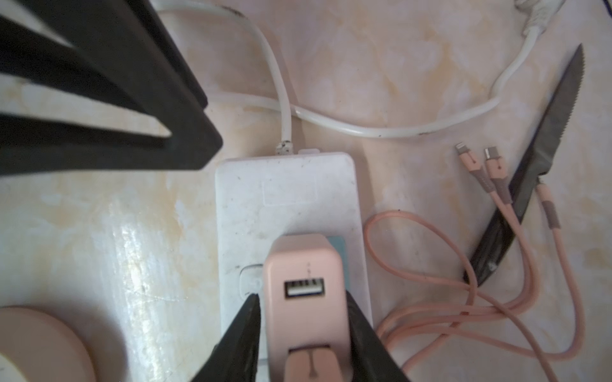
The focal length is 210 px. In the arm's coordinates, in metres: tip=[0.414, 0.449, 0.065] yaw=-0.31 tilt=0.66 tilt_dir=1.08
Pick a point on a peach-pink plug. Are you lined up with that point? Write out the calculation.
Peach-pink plug: at (303, 265)
Where the gripper would land if it went straight down: (299, 305)
Gap right in the picture ≈ -0.002 m
Gap up in the picture ≈ 0.020 m
Picture right, in the arm's axes = (cos(yaw), sin(yaw)) = (cos(-0.31), sin(-0.31)) = (0.952, -0.305)
Picture up, in the arm's axes = (-sin(yaw), cos(yaw)) = (0.305, 0.952)
Move = gap right × picture right + gap up × picture up = -0.002 × (0.952, -0.305) + 0.020 × (0.305, 0.952) = (0.004, 0.020) m
Goal = tip + move = (0.414, 0.449) + (0.004, 0.020) = (0.418, 0.469) m
Length of the move = √(0.004² + 0.020²) = 0.02040 m
Lined up (within 0.02 m)? 0.02040 ≥ 0.02, so no
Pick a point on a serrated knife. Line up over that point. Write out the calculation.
Serrated knife: at (542, 142)
Where the gripper would land if it went straight down: (299, 305)
Gap right in the picture ≈ 0.193 m
Gap up in the picture ≈ 0.094 m
Picture right, in the arm's axes = (cos(yaw), sin(yaw)) = (cos(-0.31), sin(-0.31)) = (0.952, -0.305)
Picture up, in the arm's axes = (-sin(yaw), cos(yaw)) = (0.305, 0.952)
Move = gap right × picture right + gap up × picture up = 0.193 × (0.952, -0.305) + 0.094 × (0.305, 0.952) = (0.212, 0.031) m
Goal = tip + move = (0.414, 0.449) + (0.212, 0.031) = (0.626, 0.480) m
Length of the move = √(0.212² + 0.031²) = 0.214 m
Already lined up (within 0.02 m)? 0.214 ≥ 0.02, so no
